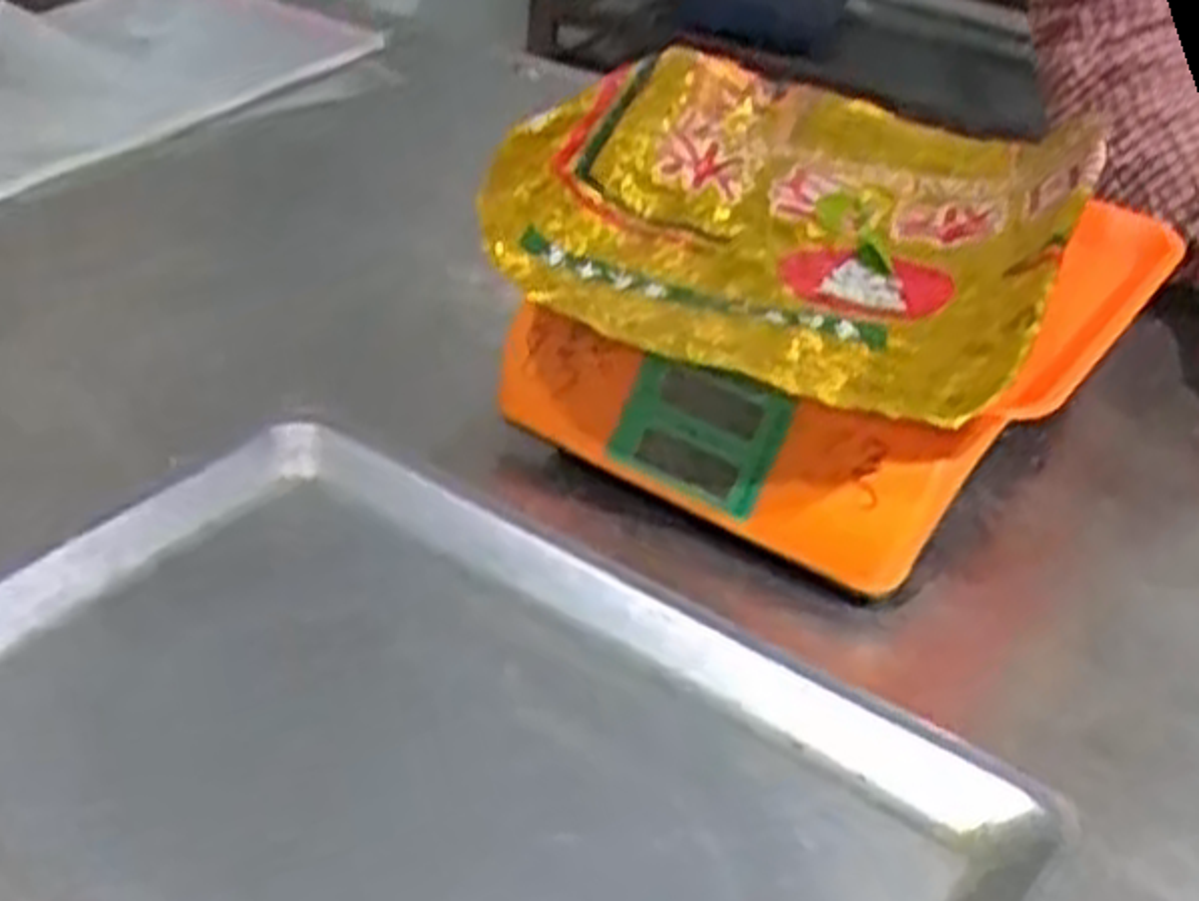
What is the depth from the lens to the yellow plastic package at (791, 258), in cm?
72.8
